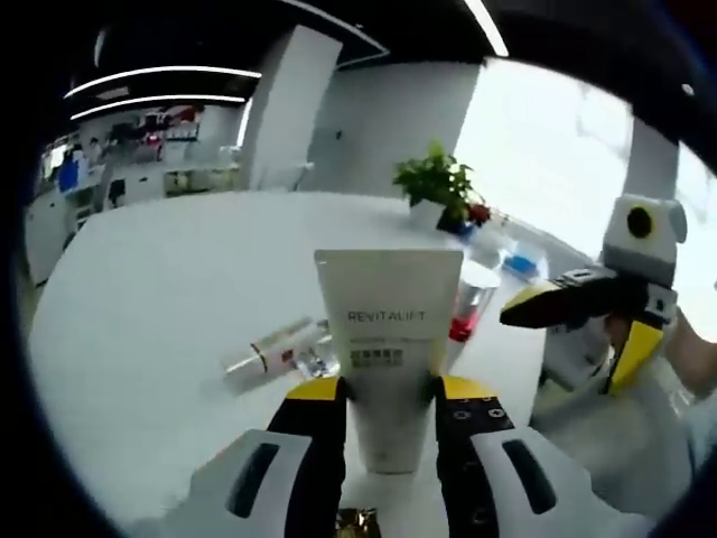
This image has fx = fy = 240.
**Question:** What is the range offset of the point at column 477, row 218 behind the point at column 326, row 337, in mm? Format: JSON
**Answer:** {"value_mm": 921}

**Question:** Point to a small white tube. Format: JSON
**Answer:** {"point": [269, 350]}

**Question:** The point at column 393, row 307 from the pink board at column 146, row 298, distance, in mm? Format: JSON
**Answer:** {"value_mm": null}

**Question:** Which would the camera see as farther away: the point at column 441, row 89 or the point at column 307, row 219? Format: JSON
**Answer:** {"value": "point at column 441, row 89"}

**Question:** How far back from the lens is the white tube marked REVITALIFT at column 389, row 325, in mm? Format: JSON
**Answer:** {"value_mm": 85}

